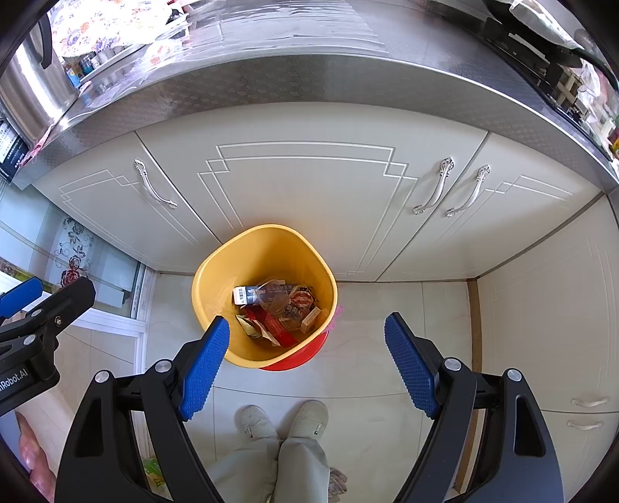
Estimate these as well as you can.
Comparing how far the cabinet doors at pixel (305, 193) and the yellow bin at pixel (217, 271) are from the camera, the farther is the yellow bin.
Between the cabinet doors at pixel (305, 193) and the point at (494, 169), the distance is 28.0 cm.
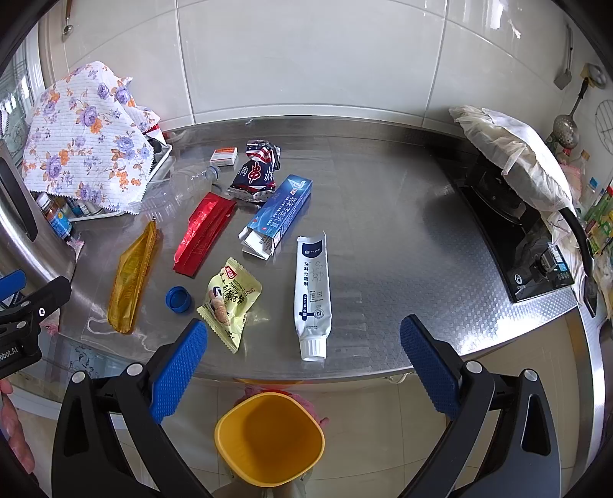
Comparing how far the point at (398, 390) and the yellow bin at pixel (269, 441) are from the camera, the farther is the point at (398, 390).
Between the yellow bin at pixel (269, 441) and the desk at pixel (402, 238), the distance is 63.4 cm.
